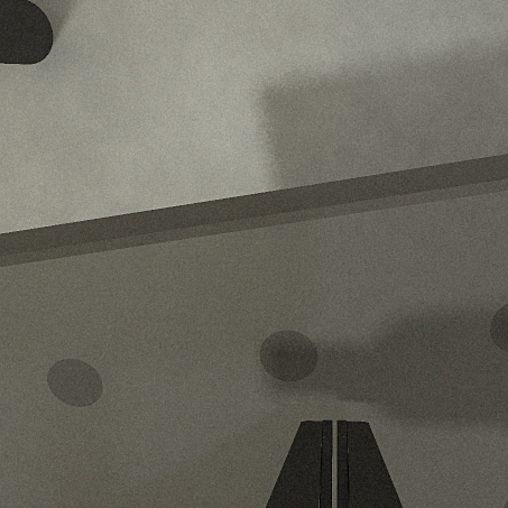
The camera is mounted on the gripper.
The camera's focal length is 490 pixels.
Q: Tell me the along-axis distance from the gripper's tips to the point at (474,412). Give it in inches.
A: That'd be 0.5 inches.
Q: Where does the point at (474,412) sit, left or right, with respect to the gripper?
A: Right, that's it.
